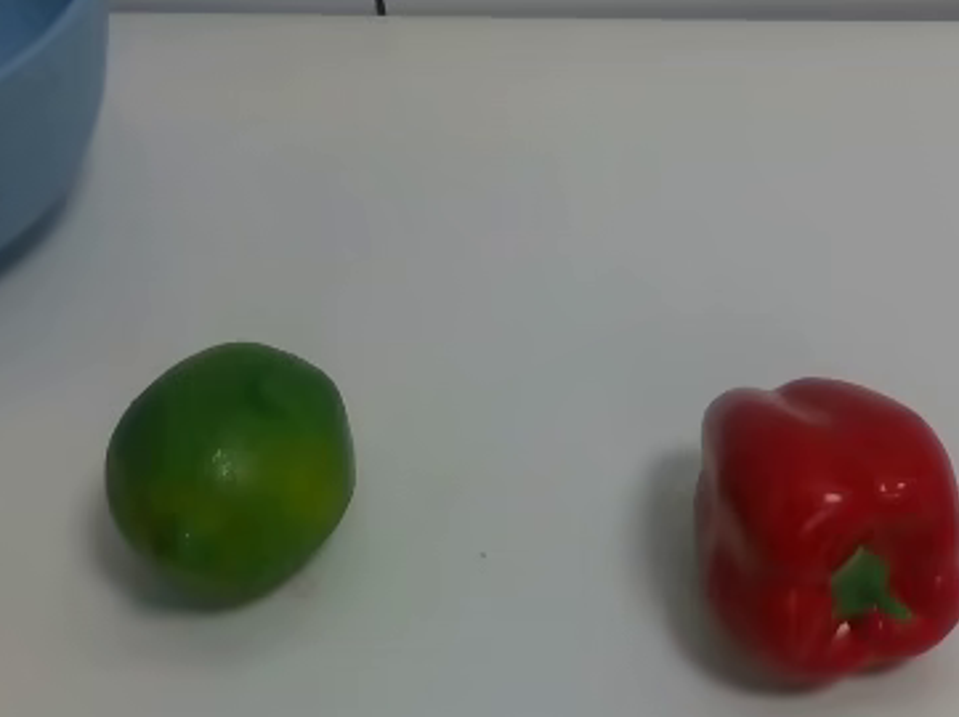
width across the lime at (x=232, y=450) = 7.5 cm.
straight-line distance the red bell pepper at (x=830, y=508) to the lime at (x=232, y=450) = 16.5 cm.
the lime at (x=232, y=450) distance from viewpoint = 44.3 cm.
